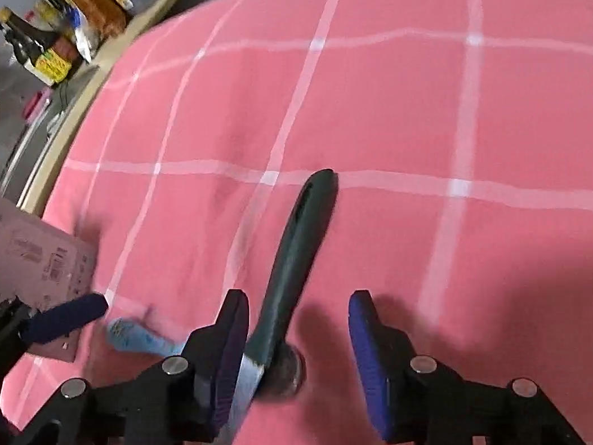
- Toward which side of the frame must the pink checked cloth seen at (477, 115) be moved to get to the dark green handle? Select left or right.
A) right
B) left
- B
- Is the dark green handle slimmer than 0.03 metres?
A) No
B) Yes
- B
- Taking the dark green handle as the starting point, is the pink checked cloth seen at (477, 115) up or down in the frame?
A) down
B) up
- B
